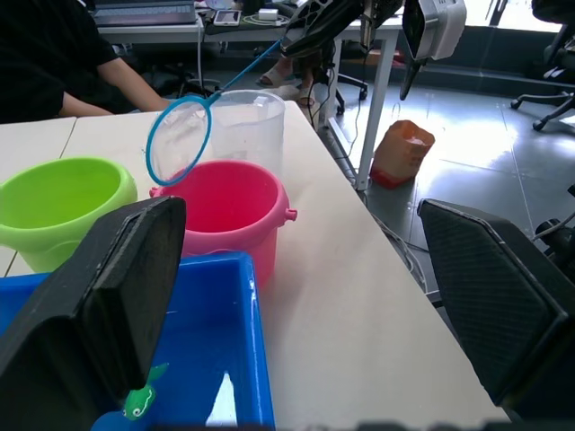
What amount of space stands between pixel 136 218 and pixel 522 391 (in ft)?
0.265

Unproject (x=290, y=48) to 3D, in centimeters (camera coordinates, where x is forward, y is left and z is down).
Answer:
(32.3, -0.4, -15.4)

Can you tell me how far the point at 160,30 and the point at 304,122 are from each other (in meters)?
0.858

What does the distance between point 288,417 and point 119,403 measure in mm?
177

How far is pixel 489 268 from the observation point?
69 mm

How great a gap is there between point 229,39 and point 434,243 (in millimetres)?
1089

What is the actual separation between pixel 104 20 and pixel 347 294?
3.842 feet

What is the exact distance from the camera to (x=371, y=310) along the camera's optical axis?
11.40 inches

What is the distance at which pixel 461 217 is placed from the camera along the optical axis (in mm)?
79

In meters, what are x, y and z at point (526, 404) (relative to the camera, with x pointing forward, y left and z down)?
(0.064, -0.044, 0.035)

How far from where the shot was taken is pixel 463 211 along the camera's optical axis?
0.268 feet

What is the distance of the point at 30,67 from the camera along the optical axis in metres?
0.852

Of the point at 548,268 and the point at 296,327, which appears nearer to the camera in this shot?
the point at 548,268

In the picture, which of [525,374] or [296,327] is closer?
[525,374]

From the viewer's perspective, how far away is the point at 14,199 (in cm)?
29.1

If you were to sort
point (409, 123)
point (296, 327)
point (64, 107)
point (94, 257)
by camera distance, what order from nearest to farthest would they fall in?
point (94, 257) → point (296, 327) → point (64, 107) → point (409, 123)

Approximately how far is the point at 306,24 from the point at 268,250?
0.198m

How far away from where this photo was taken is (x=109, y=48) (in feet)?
3.490

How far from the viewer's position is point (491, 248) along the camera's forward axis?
0.068 m

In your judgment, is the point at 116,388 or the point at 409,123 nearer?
the point at 116,388

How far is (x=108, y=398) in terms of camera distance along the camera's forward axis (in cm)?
6.5

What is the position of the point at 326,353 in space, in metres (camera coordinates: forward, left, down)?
(0.258, -0.029, 0.101)

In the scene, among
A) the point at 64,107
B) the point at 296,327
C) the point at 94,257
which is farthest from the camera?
the point at 64,107
